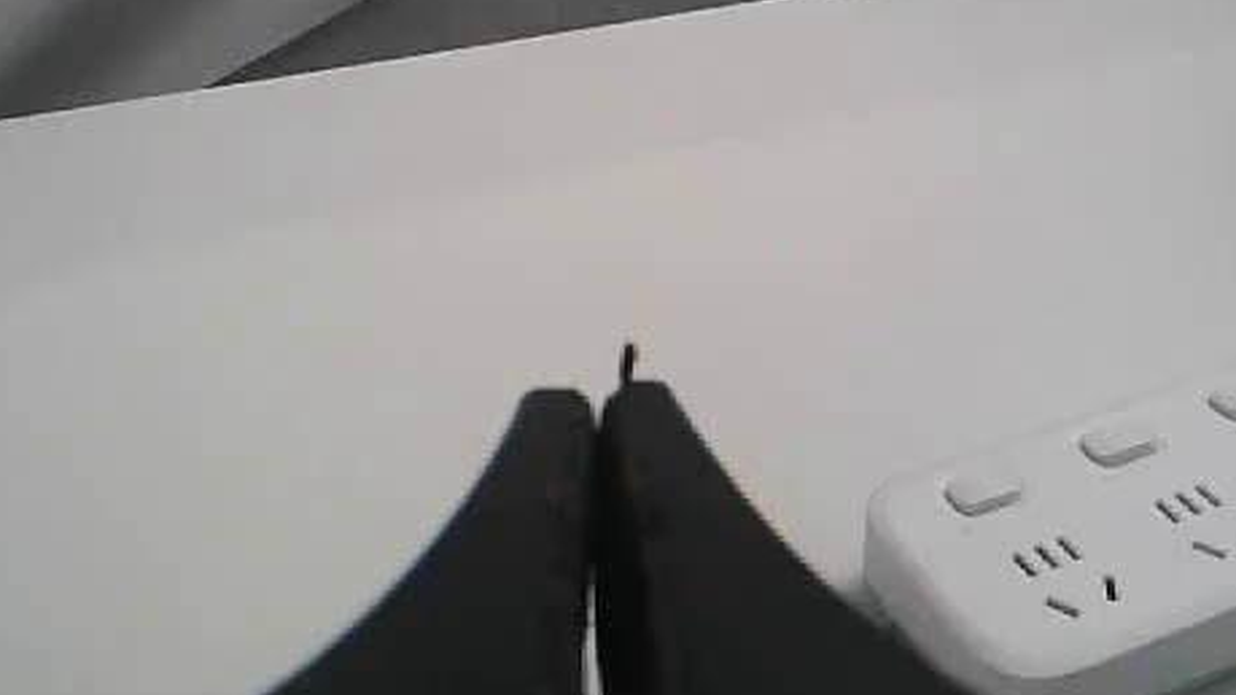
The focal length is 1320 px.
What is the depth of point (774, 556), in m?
0.095
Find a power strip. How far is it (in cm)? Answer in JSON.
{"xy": [1180, 537], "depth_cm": 32.6}
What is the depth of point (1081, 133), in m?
0.561
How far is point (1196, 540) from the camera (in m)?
0.325
